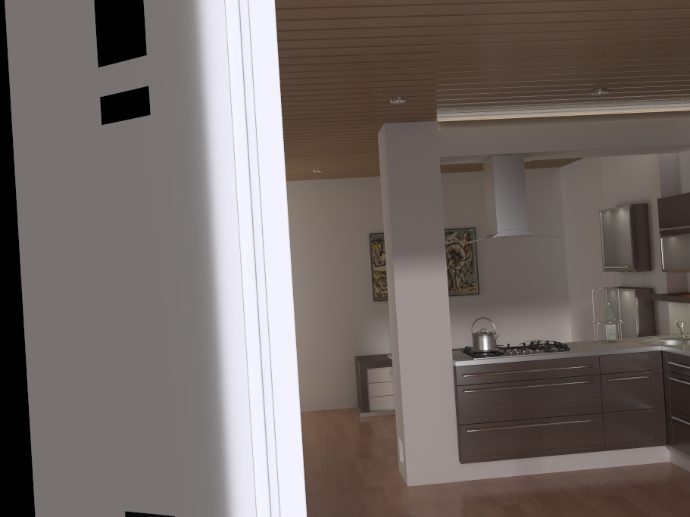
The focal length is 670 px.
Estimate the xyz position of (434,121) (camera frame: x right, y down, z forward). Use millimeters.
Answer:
(669, -1026, 5025)

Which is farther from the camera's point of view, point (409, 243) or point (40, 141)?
point (409, 243)

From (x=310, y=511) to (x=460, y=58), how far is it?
3.09m

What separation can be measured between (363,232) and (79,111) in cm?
652

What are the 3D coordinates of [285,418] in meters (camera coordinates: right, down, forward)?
(-0.13, 0.36, 1.51)

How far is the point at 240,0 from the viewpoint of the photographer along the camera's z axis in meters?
1.51

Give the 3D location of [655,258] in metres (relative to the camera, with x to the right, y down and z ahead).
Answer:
(2.70, 0.00, 5.82)

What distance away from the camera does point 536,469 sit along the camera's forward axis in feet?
16.5

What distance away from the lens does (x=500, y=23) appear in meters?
3.03

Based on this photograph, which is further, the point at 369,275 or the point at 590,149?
the point at 369,275

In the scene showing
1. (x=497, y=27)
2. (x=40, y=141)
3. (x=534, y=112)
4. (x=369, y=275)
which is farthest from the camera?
(x=369, y=275)

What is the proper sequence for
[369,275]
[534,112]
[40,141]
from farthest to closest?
[369,275]
[534,112]
[40,141]

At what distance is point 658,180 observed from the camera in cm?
569

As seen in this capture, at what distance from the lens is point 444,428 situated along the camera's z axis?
4986mm

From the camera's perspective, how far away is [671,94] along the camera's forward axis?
4.64 meters

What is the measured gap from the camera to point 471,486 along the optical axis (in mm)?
4866

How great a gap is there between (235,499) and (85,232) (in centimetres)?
67

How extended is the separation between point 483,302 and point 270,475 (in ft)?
22.2

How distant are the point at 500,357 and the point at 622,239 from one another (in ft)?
6.44

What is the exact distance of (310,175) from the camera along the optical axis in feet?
24.6

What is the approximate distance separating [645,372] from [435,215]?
1.99 m

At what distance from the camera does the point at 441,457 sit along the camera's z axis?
16.3 ft

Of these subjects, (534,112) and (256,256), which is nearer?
(256,256)
